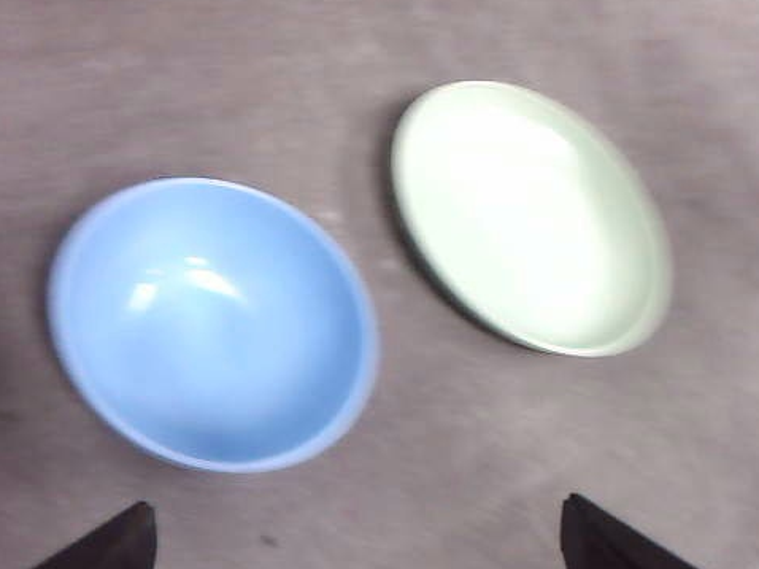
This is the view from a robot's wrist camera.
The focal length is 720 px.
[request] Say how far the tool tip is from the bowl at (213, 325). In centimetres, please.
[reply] 24.9
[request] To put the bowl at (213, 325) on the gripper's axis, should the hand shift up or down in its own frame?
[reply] down
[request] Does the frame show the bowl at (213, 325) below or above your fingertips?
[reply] above
